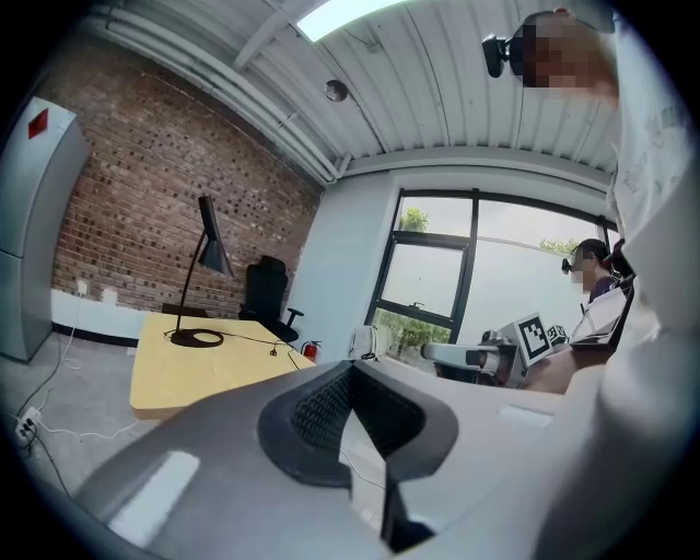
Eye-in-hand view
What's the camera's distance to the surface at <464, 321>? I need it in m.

1.36 m

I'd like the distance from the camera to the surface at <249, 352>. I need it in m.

0.56 m

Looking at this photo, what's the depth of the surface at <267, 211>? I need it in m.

1.79 m

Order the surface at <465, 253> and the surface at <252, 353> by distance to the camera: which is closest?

The surface at <252, 353>

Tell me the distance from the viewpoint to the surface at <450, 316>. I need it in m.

1.48 m

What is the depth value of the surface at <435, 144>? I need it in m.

1.45 m

